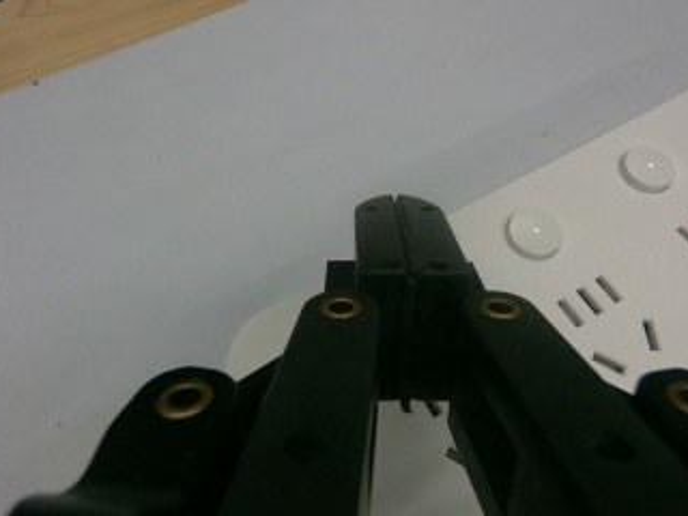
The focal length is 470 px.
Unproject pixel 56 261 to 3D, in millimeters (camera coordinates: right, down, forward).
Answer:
(-99, 1, 164)

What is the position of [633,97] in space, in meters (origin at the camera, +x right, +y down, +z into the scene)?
(0.120, -0.066, 0.187)

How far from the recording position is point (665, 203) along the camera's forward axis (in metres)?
0.129

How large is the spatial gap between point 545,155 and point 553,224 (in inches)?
2.30

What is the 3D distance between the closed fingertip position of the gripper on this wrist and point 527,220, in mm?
43

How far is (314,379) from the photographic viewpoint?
6.2cm

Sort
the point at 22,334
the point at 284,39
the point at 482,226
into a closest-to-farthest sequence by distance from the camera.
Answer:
the point at 482,226 < the point at 22,334 < the point at 284,39

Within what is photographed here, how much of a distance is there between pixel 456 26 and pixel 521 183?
116 millimetres

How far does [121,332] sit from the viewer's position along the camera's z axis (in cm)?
15.0

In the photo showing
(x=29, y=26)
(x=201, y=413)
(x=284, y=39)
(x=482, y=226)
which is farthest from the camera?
(x=29, y=26)

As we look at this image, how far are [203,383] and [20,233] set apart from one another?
146 millimetres

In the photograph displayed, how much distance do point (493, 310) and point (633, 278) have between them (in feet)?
0.218

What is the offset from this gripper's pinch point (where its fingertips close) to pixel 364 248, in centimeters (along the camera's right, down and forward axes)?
(-1.0, -0.4, -2.4)

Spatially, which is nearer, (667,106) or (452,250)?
(452,250)

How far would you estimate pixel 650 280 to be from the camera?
0.388 ft

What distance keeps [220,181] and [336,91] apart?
0.063m

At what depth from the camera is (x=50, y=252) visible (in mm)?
166

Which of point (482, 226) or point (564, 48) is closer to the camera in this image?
point (482, 226)

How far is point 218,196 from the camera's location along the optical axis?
0.173m

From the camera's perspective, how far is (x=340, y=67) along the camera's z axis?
0.203 meters

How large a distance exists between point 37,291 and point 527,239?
0.157 metres

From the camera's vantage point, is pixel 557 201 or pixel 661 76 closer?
pixel 557 201

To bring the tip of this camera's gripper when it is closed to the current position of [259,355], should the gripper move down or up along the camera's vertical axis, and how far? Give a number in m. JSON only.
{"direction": "down", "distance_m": 0.021}

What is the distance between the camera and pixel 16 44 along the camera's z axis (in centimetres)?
23.7

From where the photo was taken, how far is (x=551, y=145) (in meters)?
0.177

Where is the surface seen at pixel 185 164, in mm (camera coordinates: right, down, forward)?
(-61, -36, 182)

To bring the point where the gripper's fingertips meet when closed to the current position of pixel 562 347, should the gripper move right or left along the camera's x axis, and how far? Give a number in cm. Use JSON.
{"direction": "right", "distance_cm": 1.7}
